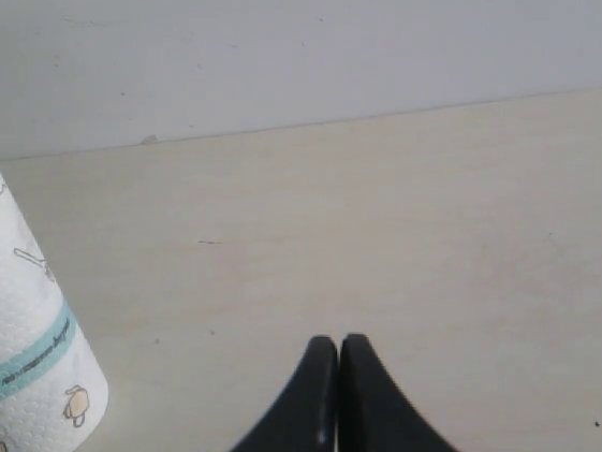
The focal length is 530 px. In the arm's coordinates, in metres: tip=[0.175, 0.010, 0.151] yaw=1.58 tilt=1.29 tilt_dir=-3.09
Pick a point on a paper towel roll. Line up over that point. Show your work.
Paper towel roll: at (54, 385)
Spot straight below the gripper: below the image
Offset right in the image ≈ -0.175 m
Offset up in the image ≈ 0.110 m
Image right, in the arm's axes = (cos(yaw), sin(yaw)) = (cos(1.58), sin(1.58)) = (-0.009, 1.000)
Image up, in the arm's axes = (-sin(yaw), cos(yaw)) = (-1.000, -0.009)
Move = offset right · image right + offset up · image up = -0.175 · (-0.009, 1.000) + 0.110 · (-1.000, -0.009) = (-0.108, -0.176) m
Target = tip + move = (0.175, 0.010) + (-0.108, -0.176) = (0.067, -0.166) m
Distance to move = √((-0.108)² + (-0.176)²) = 0.206 m
Lined up to begin with (within 0.02 m)? 0.206 ≥ 0.02, so no
